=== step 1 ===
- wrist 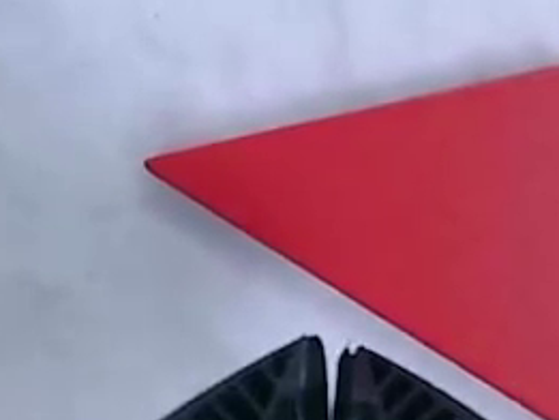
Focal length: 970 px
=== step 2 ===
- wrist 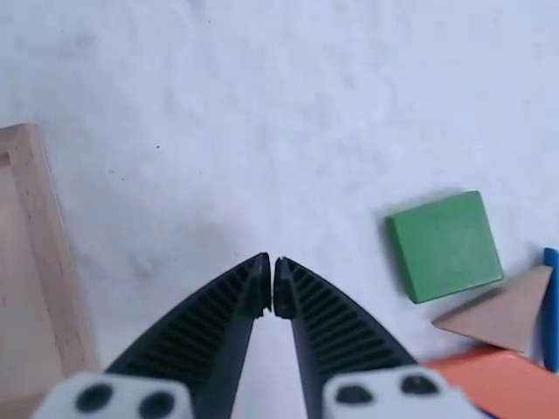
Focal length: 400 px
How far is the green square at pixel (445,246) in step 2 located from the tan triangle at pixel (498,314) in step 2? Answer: ~0.036 meters
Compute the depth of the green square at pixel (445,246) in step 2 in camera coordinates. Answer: ~0.159 meters
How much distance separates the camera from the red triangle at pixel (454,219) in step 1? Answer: ~0.154 meters
